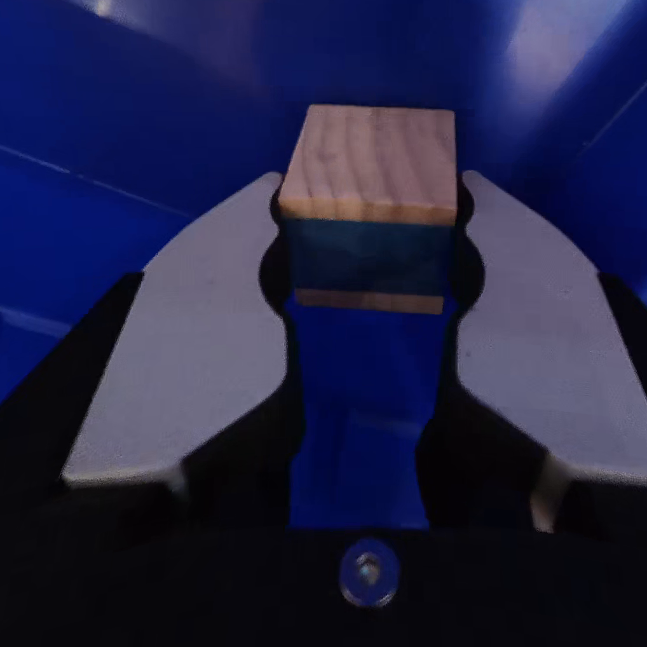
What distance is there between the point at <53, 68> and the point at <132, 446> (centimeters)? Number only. 11.6
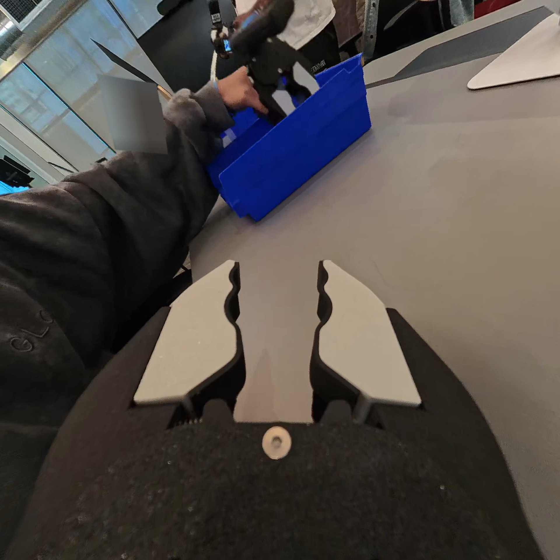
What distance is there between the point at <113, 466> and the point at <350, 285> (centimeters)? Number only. 9.4
